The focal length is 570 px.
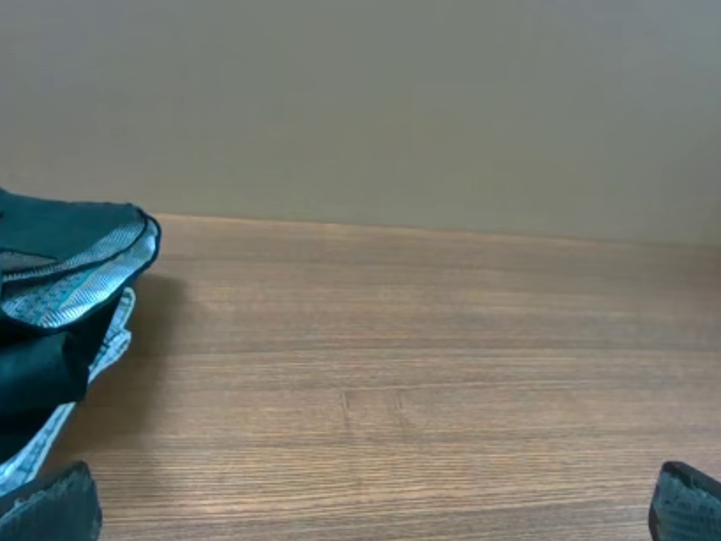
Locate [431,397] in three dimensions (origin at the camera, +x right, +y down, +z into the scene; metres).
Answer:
(0.049, 0.088, 0.391)

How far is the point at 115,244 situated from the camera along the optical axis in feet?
1.23

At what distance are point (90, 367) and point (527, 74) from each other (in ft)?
1.57

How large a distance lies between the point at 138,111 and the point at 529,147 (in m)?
0.40

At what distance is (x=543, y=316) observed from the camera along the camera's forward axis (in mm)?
511

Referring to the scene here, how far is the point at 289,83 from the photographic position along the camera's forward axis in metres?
0.55

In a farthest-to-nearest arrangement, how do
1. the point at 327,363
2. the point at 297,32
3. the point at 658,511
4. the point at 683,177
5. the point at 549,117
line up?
the point at 683,177
the point at 549,117
the point at 297,32
the point at 327,363
the point at 658,511

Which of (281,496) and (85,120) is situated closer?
(281,496)

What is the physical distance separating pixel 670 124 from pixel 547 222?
0.557ft

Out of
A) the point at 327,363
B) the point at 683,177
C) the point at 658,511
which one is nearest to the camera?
the point at 658,511

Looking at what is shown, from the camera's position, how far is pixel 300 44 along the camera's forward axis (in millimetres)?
529

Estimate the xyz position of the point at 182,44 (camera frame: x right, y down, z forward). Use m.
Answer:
(-0.156, -0.199, 0.515)

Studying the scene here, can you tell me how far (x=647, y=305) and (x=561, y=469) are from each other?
0.917ft

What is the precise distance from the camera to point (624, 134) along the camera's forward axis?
24.66 inches

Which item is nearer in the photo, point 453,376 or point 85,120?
point 453,376

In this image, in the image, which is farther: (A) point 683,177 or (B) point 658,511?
(A) point 683,177

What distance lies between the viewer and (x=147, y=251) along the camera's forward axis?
15.98 inches

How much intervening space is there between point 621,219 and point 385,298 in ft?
1.18

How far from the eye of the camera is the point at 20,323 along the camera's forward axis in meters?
0.24

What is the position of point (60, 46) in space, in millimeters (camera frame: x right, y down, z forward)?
(-257, -192, 503)

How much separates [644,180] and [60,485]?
27.64 inches

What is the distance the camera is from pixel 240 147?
1.874ft

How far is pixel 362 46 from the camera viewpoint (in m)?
0.54
